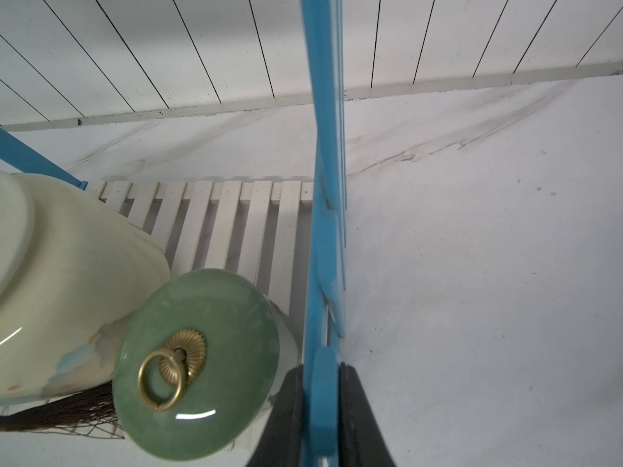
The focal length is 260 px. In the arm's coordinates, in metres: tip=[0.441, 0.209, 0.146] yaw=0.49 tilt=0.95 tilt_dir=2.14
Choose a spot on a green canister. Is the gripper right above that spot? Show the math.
Green canister: pixel (220, 323)
Where the gripper would land: (323, 383)
Offset right in the picture ≈ -0.049 m
Offset up in the picture ≈ 0.023 m
Picture right, in the arm's axes = (cos(yaw), sin(yaw)) = (cos(0.49), sin(0.49)) = (0.882, 0.471)
Picture up, in the arm's axes = (-sin(yaw), cos(yaw)) = (-0.471, 0.882)
Move = offset right × picture right + offset up × picture up = -0.049 × (0.882, 0.471) + 0.023 × (-0.471, 0.882) = (-0.054, -0.003) m
Goal = tip + move = (0.441, 0.209) + (-0.054, -0.003) = (0.387, 0.206) m
Length of the move = √((-0.054)² + (-0.003)²) = 0.054 m
Lined up (within 0.02 m)? 0.054 ≥ 0.02, so no
